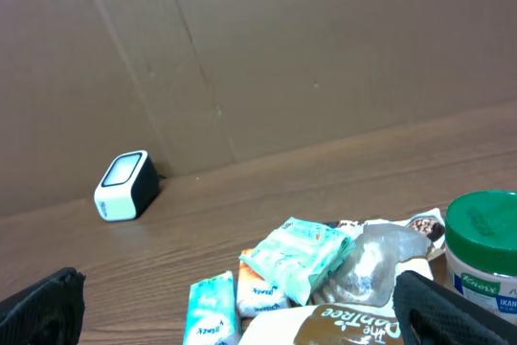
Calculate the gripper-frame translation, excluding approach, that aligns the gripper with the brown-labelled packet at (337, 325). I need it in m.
right 0.058; down 0.101
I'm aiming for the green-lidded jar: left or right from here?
right
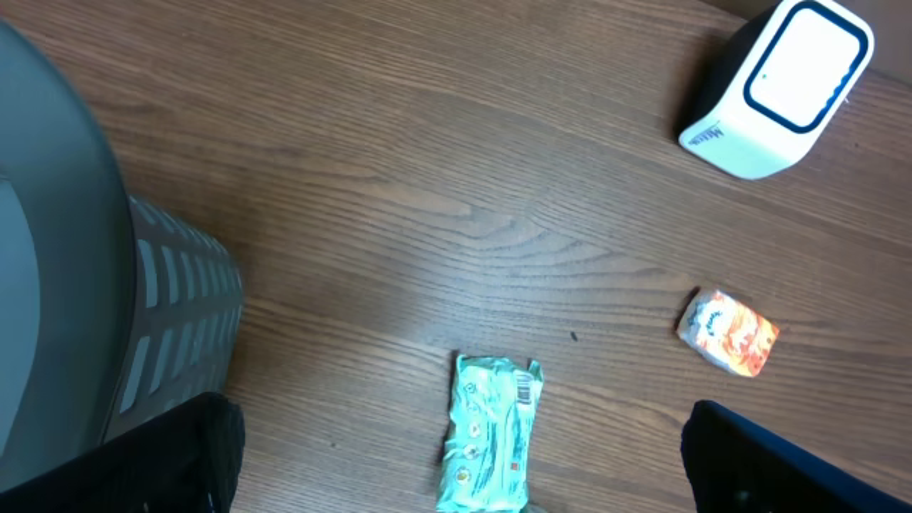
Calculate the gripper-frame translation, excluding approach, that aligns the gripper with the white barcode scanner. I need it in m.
right 0.261; up 0.051
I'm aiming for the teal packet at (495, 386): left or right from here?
right
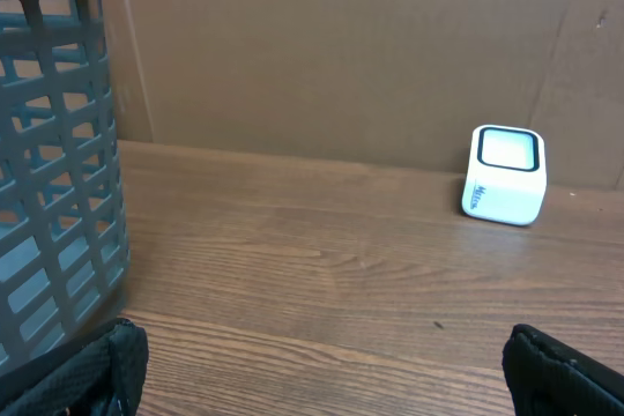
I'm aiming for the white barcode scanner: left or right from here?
right
